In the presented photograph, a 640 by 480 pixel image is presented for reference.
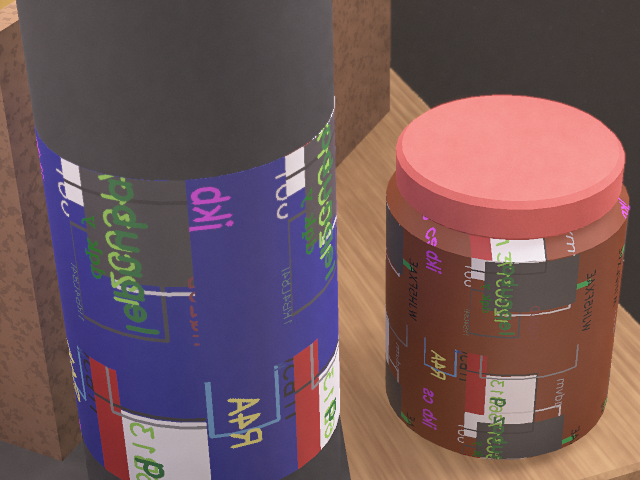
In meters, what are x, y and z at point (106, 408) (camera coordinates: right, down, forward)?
(-0.066, 0.052, 0.430)

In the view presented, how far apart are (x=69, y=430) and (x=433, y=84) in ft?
2.796

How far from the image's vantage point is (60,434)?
505 mm

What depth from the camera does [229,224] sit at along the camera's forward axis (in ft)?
1.258

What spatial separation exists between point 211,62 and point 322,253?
0.270 ft

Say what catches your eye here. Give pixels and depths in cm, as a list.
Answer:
- jar [503, 274]: 45.5 cm

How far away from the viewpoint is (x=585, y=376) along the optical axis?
1.608 feet

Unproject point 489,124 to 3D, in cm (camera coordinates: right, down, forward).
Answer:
(6.0, -4.1, 48.9)

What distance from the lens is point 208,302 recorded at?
15.58 inches

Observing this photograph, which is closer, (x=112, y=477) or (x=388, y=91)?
(x=112, y=477)

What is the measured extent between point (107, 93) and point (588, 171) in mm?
175

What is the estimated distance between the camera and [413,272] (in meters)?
0.475

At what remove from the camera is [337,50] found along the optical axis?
0.654 metres

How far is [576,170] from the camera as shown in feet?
1.511

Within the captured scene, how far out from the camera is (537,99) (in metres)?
0.504

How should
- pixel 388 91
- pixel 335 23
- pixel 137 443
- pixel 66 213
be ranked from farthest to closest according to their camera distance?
pixel 388 91 > pixel 335 23 > pixel 137 443 > pixel 66 213

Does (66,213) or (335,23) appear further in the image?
(335,23)

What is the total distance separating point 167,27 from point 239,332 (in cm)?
9.9
